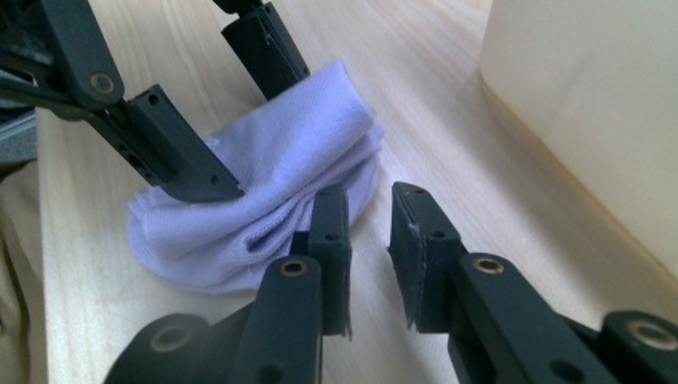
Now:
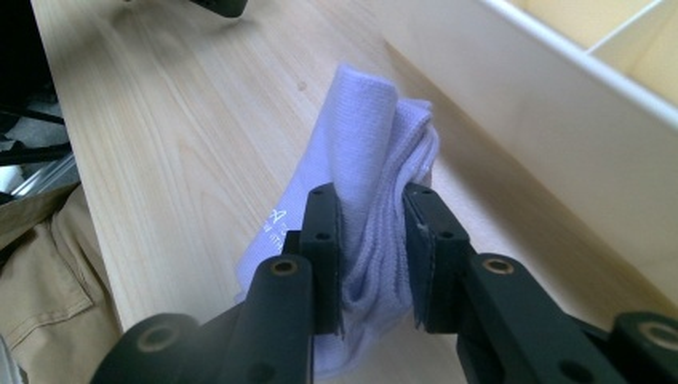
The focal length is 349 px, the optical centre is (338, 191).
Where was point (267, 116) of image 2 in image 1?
hidden
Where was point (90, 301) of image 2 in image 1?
[1, 323]
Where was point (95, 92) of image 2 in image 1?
hidden
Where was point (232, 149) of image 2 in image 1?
hidden
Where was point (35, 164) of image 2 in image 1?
out of view
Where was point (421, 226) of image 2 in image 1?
on the gripper
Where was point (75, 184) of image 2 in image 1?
[22, 161]
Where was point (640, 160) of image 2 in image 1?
out of view
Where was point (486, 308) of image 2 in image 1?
on the gripper
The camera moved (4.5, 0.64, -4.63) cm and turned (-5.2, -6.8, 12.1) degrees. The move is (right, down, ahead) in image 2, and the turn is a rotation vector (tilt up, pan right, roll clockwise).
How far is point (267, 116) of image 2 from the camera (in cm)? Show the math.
Match in image 1: hidden, so can't triangulate
Estimated depth ≈ 20.0 cm
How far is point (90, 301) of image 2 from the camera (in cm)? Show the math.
Match in image 1: (1, 323)
Lens distortion: small
Corrected for the turn = (1, 323) rotated by (5.2, 6.8, -12.1) degrees = (109, 333)
Shift in y = 333 − 301 = 32 px
Pixels from centre = 333 − 191 = 142 px
Depth = (focal length × move down − pixels from centre × move ahead) ÷ shift = (349 × 0.64 − 142 × (-4.63)) ÷ 32 = (223.36 − (-657.46)) ÷ 32 = 880.82 ÷ 32 = 27.5 cm
